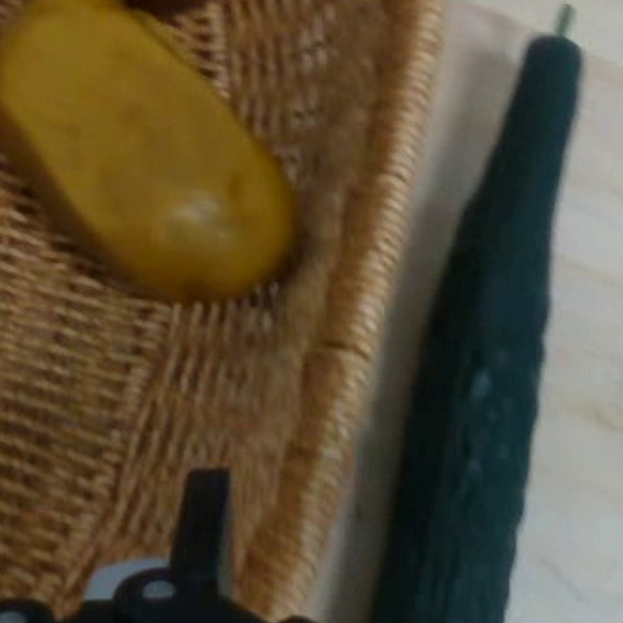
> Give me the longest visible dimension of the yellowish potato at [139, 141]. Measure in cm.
9.3 cm
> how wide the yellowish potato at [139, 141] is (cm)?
5.3 cm
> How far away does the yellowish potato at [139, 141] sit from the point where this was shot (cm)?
28.9 cm
